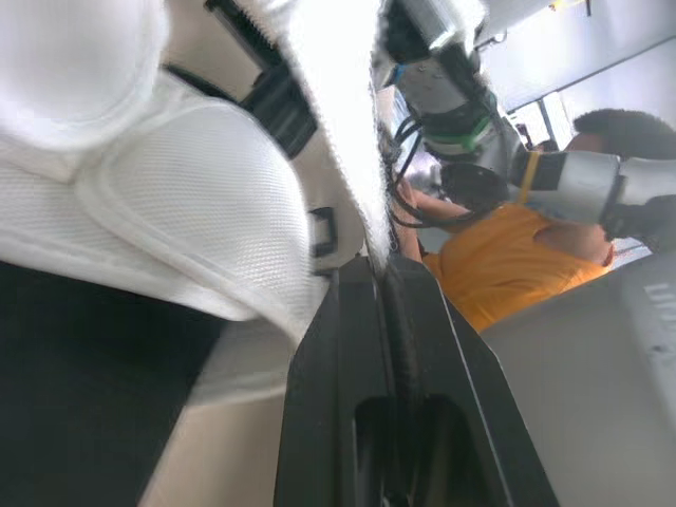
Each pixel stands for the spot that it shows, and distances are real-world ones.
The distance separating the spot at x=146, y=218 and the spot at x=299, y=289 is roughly 1.6 inches.
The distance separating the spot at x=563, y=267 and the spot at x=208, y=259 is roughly 36.2 inches.
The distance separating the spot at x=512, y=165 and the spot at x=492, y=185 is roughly 1.0 inches.
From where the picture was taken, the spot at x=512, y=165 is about 14.8 inches away.
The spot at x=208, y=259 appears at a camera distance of 3.9 inches.
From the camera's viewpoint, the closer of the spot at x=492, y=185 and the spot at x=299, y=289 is the spot at x=299, y=289.
